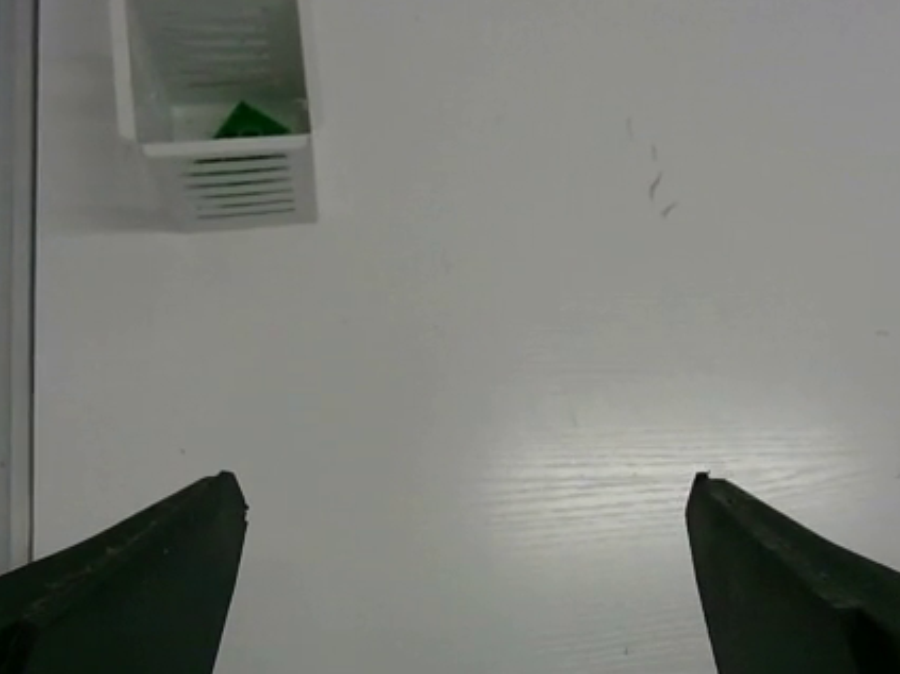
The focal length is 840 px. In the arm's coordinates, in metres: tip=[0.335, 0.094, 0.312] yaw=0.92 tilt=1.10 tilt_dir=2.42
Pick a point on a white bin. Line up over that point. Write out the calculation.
White bin: at (201, 52)
Spot straight below the gripper: (399, 556)
Offset right in the image: about -0.108 m
Offset up in the image: about 0.246 m
Image right, in the arm's axes = (cos(yaw), sin(yaw)) = (cos(0.92), sin(0.92)) = (0.606, 0.796)
Image up, in the arm's axes = (-sin(yaw), cos(yaw)) = (-0.796, 0.606)
Move = offset right * image right + offset up * image up = -0.108 * (0.606, 0.796) + 0.246 * (-0.796, 0.606) = (-0.261, 0.063) m
New position = tip + move = (0.335, 0.094) + (-0.261, 0.063) = (0.074, 0.157) m
Length of the move = sqrt((-0.261)^2 + 0.063^2) = 0.268 m
Already lined up (within 0.02 m)? 0.268 >= 0.02, so no
